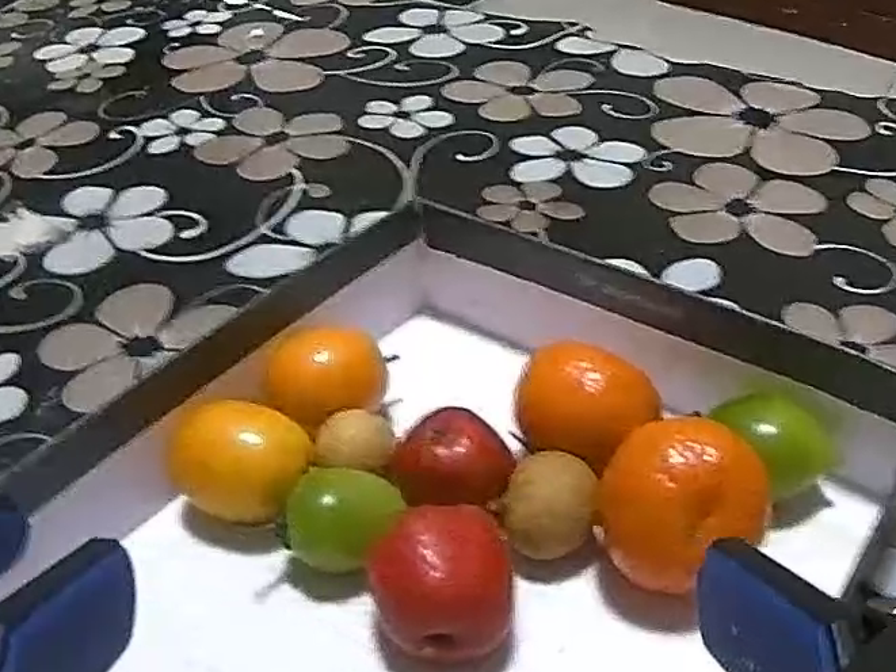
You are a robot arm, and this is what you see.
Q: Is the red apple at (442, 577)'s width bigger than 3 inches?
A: no
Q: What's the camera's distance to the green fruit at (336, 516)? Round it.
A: 9 inches
